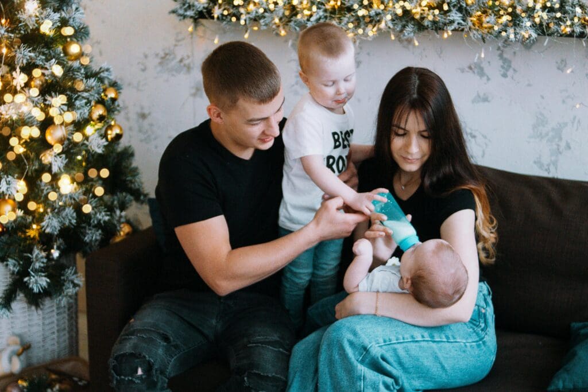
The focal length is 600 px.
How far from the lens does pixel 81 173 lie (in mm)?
2178

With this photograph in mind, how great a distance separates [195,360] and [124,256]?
41 cm

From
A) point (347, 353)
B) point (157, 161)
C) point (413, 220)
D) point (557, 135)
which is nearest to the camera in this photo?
point (347, 353)

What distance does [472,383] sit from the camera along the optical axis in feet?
5.45

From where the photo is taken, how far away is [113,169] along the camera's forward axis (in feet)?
7.75

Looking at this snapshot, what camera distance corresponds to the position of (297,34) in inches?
95.5

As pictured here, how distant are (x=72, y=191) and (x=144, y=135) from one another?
2.35 ft

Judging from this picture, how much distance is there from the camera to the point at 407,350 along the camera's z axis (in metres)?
1.57

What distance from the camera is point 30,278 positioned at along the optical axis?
2.07 m

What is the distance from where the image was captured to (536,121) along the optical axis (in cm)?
221

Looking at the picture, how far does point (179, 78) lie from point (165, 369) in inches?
56.2

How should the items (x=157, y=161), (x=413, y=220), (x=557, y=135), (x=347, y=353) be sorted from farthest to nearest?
1. (x=157, y=161)
2. (x=557, y=135)
3. (x=413, y=220)
4. (x=347, y=353)

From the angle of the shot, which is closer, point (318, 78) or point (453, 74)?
point (318, 78)

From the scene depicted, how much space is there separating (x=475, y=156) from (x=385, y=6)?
2.22ft

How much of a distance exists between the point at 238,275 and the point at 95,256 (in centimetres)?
51

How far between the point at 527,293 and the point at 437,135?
23.4 inches

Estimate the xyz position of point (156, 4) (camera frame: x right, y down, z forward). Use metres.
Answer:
(-0.60, -0.84, 2.63)

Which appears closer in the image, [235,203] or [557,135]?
[235,203]

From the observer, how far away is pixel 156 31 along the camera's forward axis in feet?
8.73

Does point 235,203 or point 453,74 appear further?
point 453,74

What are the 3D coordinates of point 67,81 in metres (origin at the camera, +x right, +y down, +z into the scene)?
(-0.78, -0.39, 2.06)

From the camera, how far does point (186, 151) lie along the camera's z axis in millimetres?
1785

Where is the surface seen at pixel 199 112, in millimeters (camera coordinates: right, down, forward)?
(-418, -369, 2664)
